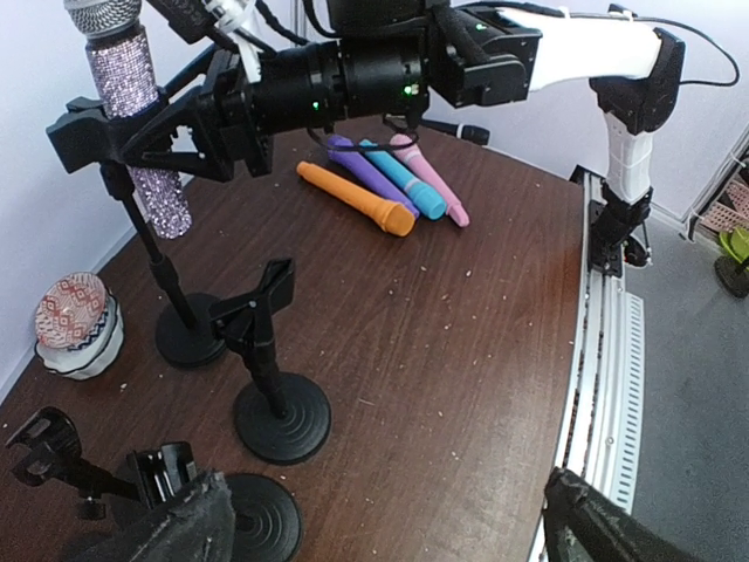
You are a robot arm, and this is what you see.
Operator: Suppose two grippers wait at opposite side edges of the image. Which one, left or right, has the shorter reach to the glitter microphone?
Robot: Left
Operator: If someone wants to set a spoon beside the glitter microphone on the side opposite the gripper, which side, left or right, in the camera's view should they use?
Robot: Left
